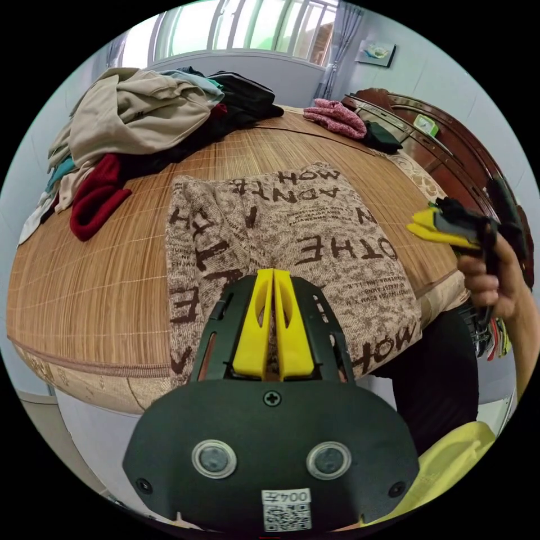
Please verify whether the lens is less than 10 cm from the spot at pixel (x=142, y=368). nope
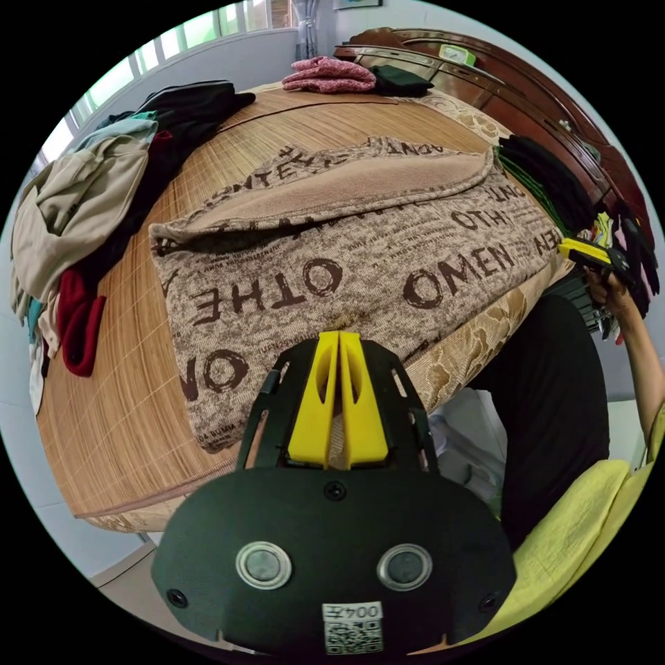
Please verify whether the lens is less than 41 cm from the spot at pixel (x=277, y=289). yep
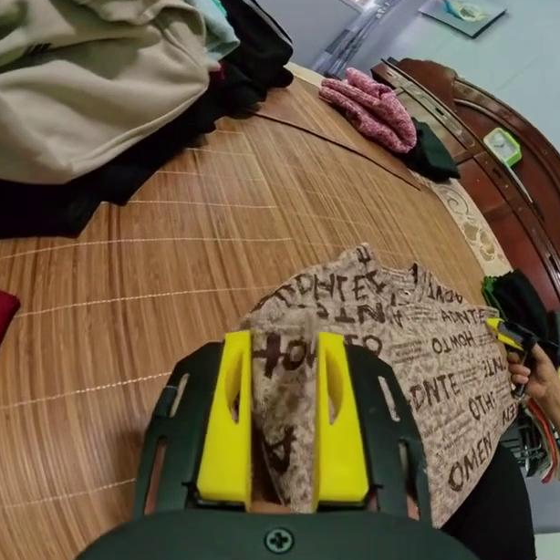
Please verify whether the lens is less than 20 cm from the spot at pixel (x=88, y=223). nope
